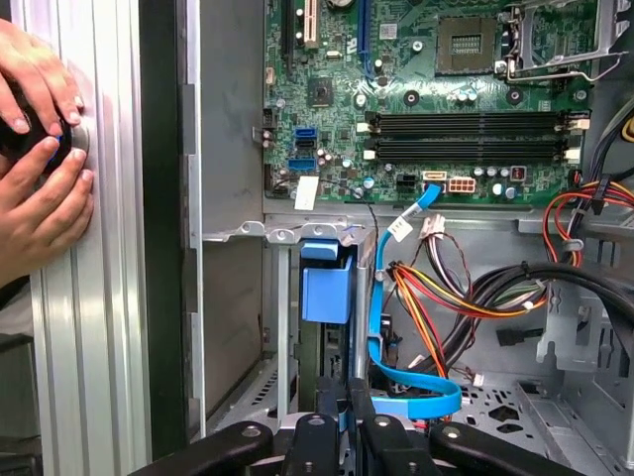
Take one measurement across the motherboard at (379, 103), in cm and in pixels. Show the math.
Real size ~ 24.3 cm
Opposite edges: (264, 103), (587, 103)
Apparent size = 587 - 264 = 323 px
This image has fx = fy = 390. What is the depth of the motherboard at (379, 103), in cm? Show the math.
Depth = focal length * real size / apparent size = 390 * 24.3 / 323 = 29.3 cm
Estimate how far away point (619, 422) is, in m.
0.23
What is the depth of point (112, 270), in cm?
39.5
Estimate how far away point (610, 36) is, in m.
0.25
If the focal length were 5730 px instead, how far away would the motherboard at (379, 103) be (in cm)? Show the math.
Depth = focal length * real size / apparent size = 5730 * 24.3 / 323 = 431.1 cm
